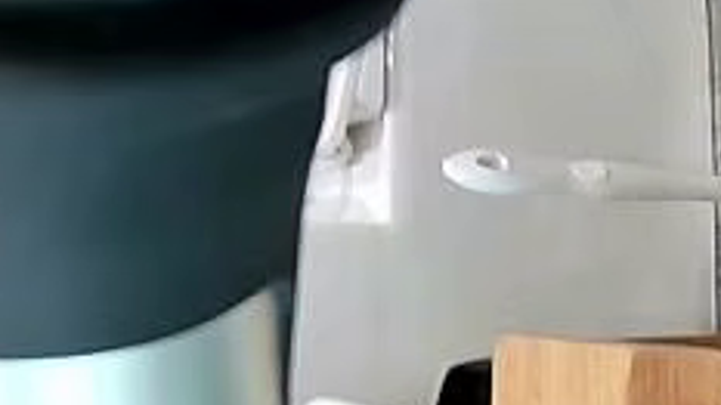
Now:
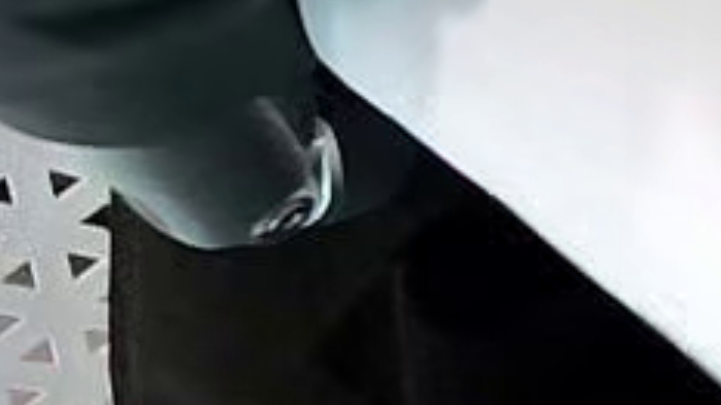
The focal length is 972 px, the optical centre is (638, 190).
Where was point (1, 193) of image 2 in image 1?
out of view
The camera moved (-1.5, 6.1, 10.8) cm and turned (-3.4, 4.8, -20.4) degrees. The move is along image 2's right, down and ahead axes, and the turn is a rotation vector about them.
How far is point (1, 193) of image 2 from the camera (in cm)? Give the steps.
Same point in image 1: out of view, so can't triangulate
Depth ≈ 18.7 cm
